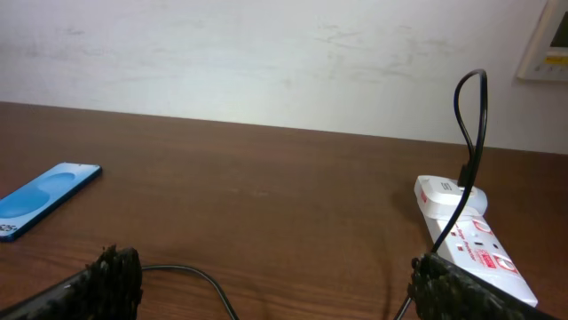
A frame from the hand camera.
hand lateral shift for the phone ... 32.6 centimetres to the left
